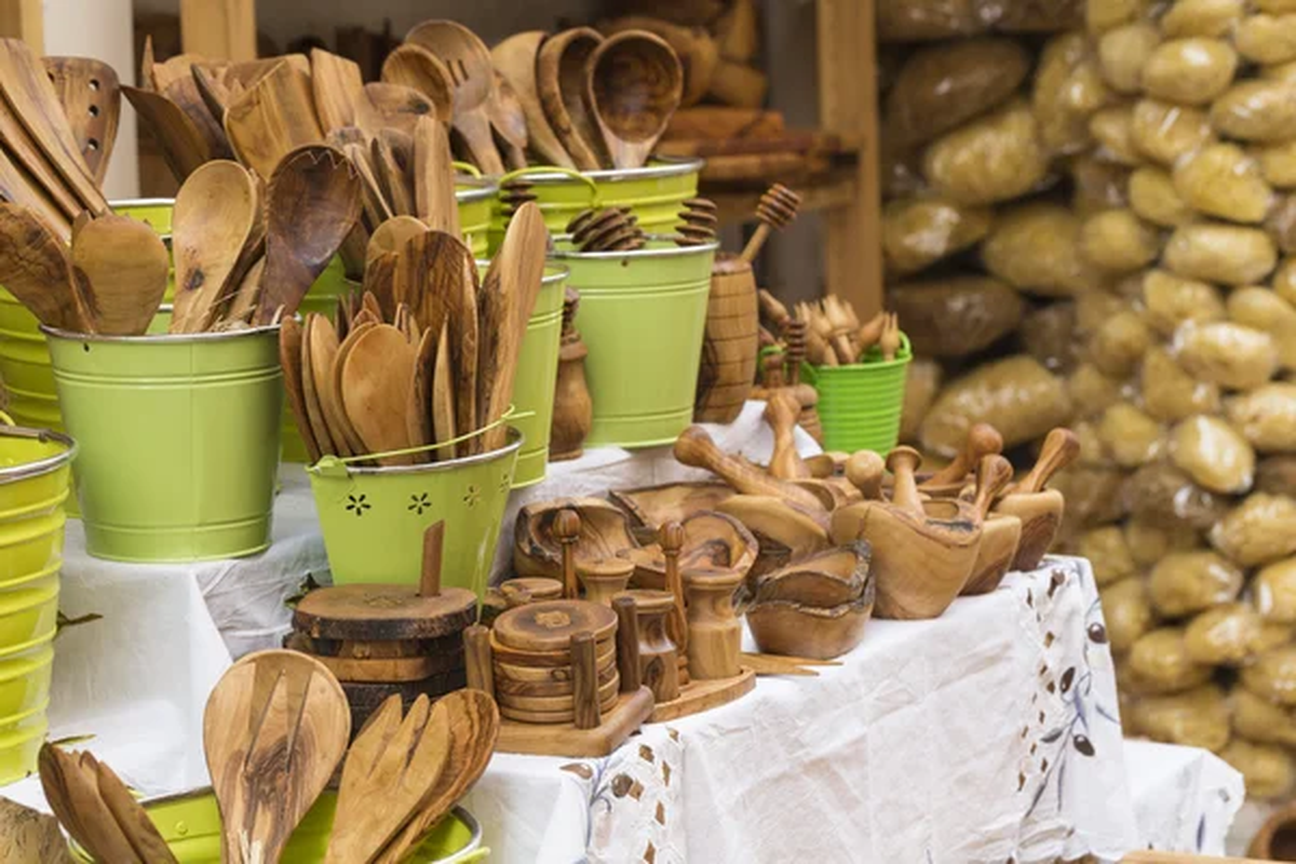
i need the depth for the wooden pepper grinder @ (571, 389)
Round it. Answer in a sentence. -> I'd say 2.3 meters.
